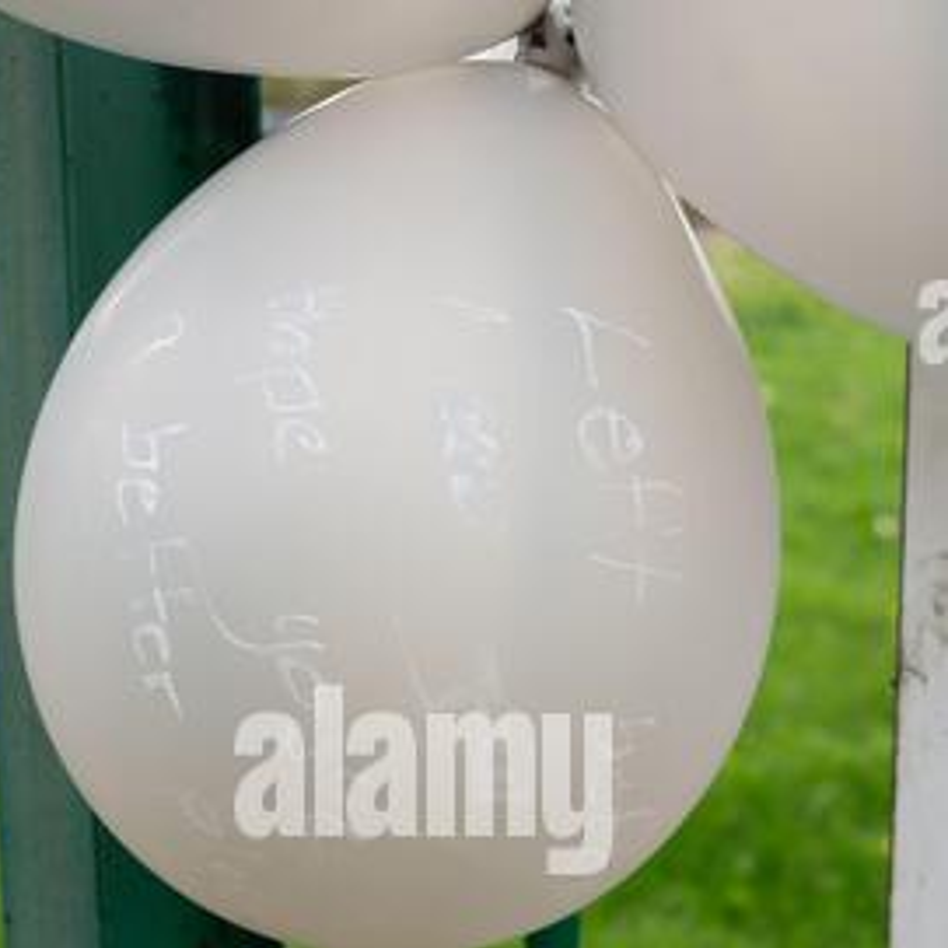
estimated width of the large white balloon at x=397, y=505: 9in
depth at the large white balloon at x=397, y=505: 45in
